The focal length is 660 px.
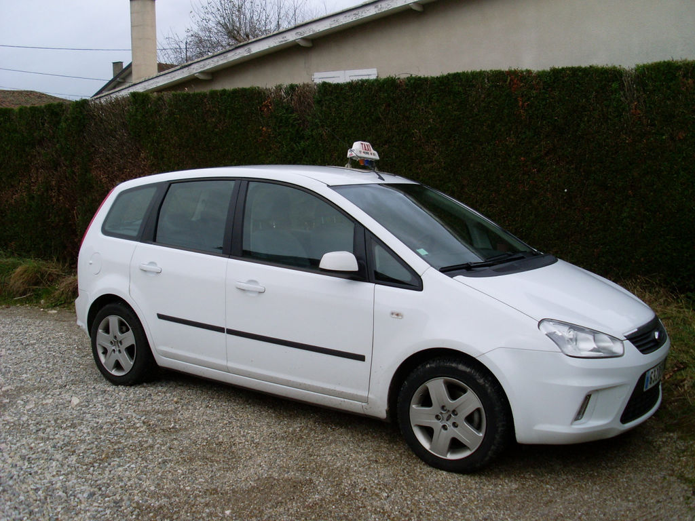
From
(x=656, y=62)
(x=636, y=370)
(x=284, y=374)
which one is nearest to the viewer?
(x=636, y=370)

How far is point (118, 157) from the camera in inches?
356

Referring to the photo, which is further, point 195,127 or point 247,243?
point 195,127

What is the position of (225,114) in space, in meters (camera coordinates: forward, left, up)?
(8.31, 1.53, 1.84)

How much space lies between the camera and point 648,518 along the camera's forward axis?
128 inches

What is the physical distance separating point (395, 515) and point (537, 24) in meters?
7.86

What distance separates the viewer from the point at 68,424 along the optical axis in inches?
176

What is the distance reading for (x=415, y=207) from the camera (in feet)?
14.5

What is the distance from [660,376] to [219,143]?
6.15 metres

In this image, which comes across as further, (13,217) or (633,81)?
(13,217)

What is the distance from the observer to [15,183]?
9891mm

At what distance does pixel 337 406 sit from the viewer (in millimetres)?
4062

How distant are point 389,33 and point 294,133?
11.0 feet

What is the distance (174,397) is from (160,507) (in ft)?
5.41

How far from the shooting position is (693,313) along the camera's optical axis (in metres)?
5.77

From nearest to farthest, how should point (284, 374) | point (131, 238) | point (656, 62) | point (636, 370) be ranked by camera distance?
1. point (636, 370)
2. point (284, 374)
3. point (131, 238)
4. point (656, 62)

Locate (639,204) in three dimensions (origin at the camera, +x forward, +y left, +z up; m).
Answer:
(6.32, -2.79, 0.54)

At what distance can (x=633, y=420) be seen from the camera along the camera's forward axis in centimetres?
360

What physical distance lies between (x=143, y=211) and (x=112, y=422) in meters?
1.61

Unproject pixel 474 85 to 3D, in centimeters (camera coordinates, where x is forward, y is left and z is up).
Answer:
(685, -132, 181)

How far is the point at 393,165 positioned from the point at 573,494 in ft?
14.9

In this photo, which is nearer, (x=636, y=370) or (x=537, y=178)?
(x=636, y=370)

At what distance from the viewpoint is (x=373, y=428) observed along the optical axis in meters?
4.36
